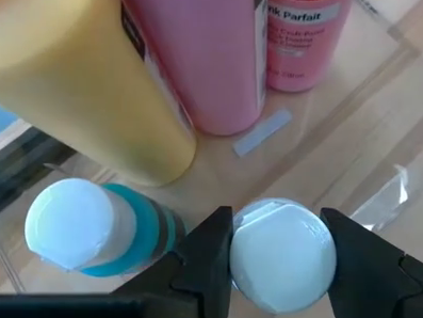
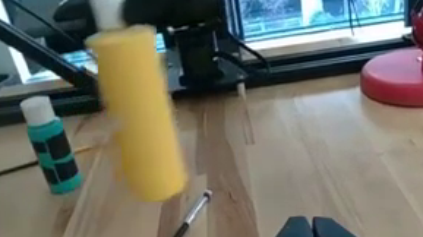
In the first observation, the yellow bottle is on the left.
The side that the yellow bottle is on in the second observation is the left.
